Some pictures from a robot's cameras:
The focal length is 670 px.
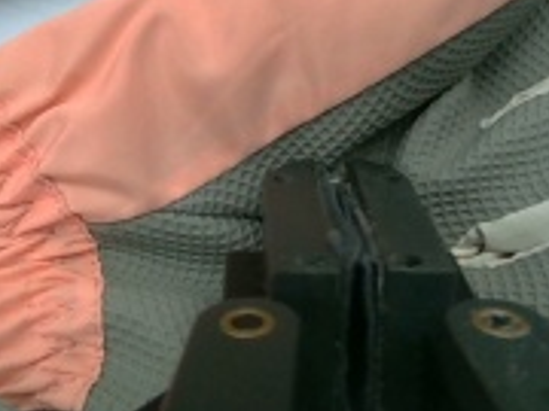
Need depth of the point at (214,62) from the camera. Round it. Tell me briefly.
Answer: 0.10 meters, roughly.
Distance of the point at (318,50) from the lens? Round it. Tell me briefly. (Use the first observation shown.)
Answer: About 0.10 meters.
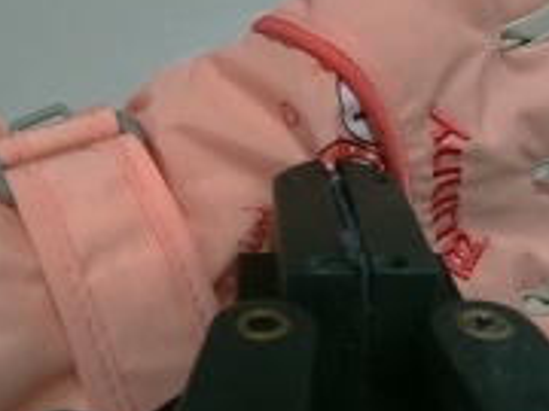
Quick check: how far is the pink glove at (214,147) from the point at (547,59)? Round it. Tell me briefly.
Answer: Approximately 0.07 meters.
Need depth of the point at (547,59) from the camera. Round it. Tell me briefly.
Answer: Close to 0.14 meters.
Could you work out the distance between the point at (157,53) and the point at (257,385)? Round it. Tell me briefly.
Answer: Close to 0.25 meters.
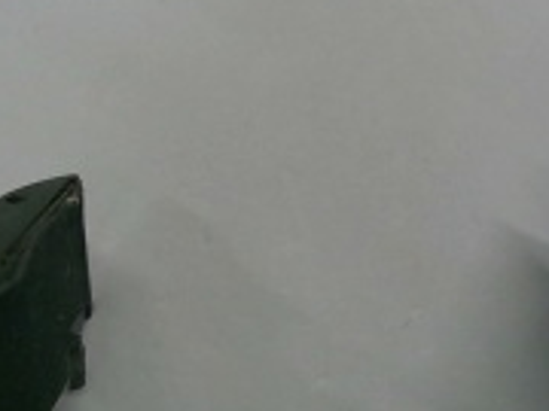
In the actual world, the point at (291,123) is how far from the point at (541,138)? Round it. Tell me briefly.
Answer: approx 0.05 meters
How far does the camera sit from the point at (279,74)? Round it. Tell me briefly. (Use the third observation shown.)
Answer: 0.14 meters.
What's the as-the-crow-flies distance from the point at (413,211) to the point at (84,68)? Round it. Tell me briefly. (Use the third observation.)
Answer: approx 0.07 meters
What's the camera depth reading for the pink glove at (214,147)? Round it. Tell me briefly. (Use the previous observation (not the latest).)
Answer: Close to 0.12 meters.
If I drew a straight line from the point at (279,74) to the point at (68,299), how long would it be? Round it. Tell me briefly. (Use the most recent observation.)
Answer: approx 0.07 meters
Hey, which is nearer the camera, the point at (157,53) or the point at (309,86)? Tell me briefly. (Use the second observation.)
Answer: Closer: the point at (309,86)
